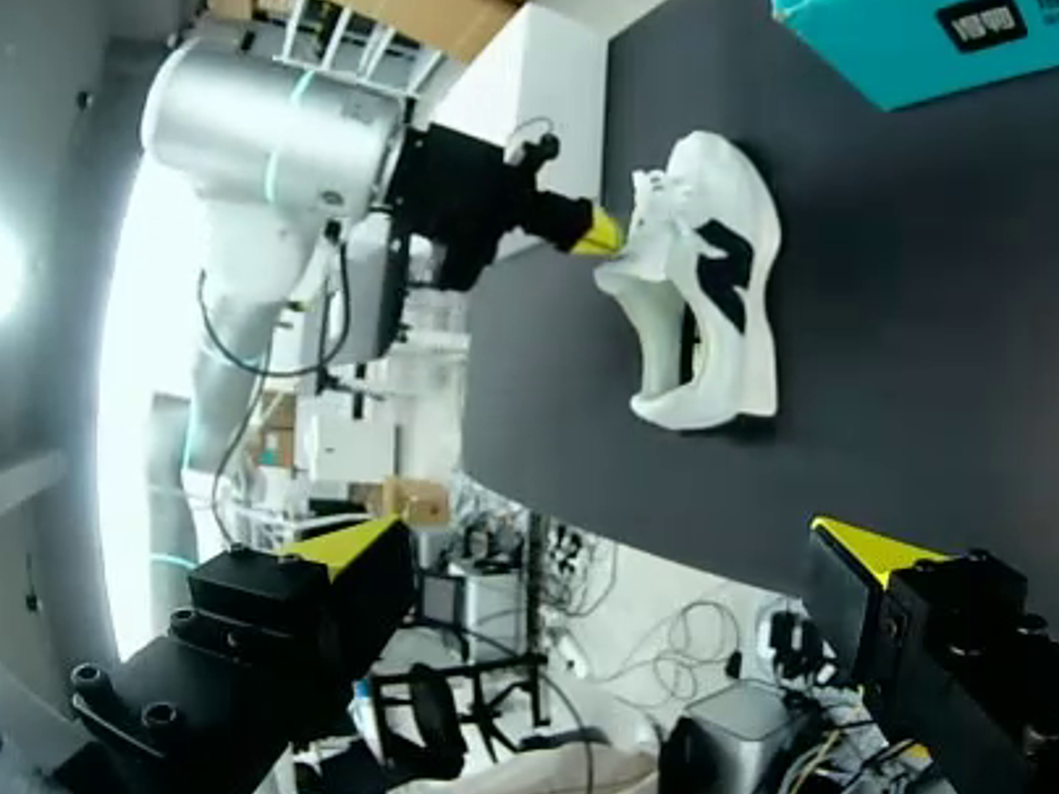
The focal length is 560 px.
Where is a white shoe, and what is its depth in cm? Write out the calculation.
Location: (703, 237)
Edges: (598, 278), (766, 281)
Span in the image = √((766 − 598)² + (281 − 278)²) = 168 px
Physical span ≈ 14.9 cm
Depth = focal length × physical span ÷ span in the image = 560 × 14.9 ÷ 168 = 49.7 cm
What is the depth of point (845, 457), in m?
0.408
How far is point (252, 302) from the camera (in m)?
0.376
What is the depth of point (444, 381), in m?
3.239
